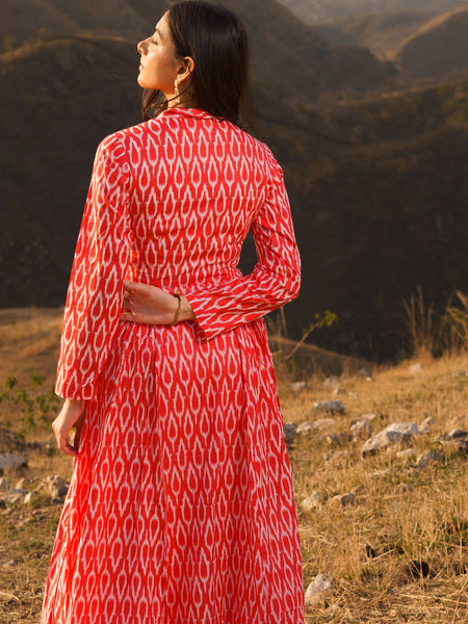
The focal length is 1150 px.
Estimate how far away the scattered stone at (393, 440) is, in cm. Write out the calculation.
Edges: (361, 447), (419, 428)
True span ≈ 32.2 cm
Span in the image = √((419 - 361)² + (447 - 428)²) = 61 px
Depth = focal length · true span / span in the image = 1150 · 32.2 / 61 = 607.0 cm
